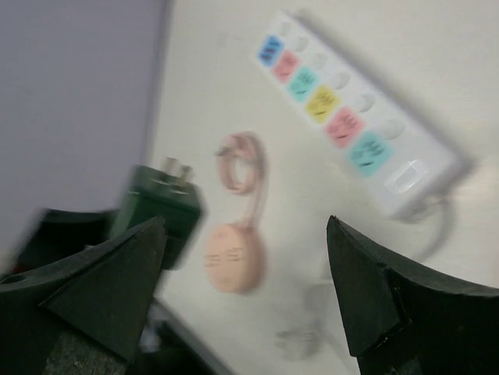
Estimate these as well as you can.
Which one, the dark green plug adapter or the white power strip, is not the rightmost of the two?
the dark green plug adapter
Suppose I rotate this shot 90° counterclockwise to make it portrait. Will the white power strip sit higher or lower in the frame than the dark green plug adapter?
higher
